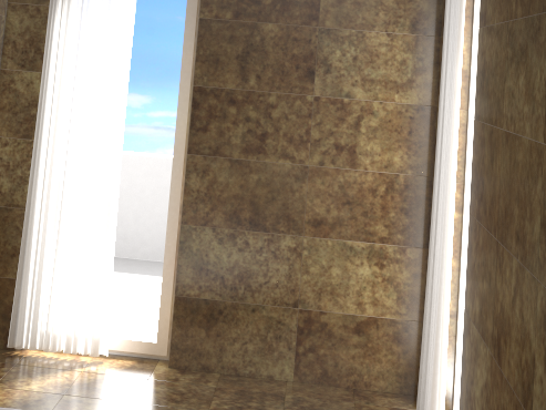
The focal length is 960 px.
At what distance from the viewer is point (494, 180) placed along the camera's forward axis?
11.0ft

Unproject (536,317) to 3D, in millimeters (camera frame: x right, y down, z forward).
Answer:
(694, 280, 2723)

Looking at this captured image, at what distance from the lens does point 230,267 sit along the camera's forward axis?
5177 mm

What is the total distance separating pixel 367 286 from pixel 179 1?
1643 centimetres

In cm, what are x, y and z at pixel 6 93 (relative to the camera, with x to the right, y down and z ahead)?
(-142, -57, 511)

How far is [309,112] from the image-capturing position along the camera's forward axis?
505 centimetres

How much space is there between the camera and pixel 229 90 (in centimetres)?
505

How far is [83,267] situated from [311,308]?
119 cm

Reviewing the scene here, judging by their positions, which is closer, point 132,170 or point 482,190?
point 482,190

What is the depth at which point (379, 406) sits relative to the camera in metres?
5.02

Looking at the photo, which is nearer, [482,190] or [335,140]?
[482,190]

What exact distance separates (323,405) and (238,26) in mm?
1870

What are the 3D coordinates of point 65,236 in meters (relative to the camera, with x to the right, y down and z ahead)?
(-1.07, 0.16, 5.16)

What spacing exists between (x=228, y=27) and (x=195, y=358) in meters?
1.69

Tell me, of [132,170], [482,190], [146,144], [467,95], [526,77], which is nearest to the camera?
[526,77]

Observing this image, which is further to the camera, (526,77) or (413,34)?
(413,34)

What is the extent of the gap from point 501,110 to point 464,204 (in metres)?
1.60

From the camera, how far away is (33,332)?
5.21 m

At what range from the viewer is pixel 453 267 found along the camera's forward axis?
4919 millimetres

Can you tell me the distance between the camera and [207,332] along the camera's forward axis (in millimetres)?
5229

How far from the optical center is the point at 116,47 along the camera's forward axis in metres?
5.01

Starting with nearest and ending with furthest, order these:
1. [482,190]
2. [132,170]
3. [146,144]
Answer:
[482,190] → [132,170] → [146,144]

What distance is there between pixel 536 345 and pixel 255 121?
2.59 m
